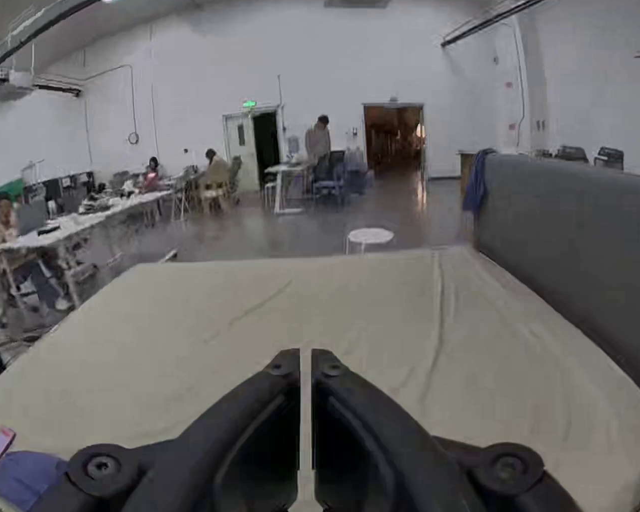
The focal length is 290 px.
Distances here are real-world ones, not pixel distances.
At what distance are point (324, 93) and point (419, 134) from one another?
2.728 m

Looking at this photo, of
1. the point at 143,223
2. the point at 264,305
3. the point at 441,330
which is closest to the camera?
the point at 441,330

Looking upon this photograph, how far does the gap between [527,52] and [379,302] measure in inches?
321.53

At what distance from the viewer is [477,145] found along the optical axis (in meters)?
6.829

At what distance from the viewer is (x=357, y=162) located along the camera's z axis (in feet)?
20.876

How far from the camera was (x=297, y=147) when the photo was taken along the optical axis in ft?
21.815

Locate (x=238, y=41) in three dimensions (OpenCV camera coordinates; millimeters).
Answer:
(-1982, -5305, 5558)

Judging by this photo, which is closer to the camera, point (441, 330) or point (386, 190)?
point (441, 330)

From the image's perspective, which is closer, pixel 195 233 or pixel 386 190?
pixel 195 233

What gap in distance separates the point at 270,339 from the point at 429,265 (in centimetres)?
81.3

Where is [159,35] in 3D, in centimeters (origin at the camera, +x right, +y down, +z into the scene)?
(-427.1, -581.2, 523.6)

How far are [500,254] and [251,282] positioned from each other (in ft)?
3.825

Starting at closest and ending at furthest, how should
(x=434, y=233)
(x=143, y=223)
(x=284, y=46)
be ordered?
(x=434, y=233)
(x=143, y=223)
(x=284, y=46)

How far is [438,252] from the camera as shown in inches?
55.77

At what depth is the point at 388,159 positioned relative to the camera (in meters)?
7.326

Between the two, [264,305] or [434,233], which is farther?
[434,233]

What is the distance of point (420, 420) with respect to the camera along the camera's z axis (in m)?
0.548

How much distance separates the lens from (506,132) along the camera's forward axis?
642.8 cm

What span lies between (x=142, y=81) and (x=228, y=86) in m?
2.567

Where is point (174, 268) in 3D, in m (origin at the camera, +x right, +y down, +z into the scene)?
(-0.809, 0.081, 1.454)

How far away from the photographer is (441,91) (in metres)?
6.256

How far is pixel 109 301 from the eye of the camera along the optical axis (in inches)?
42.66

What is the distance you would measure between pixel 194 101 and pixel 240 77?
1.340m
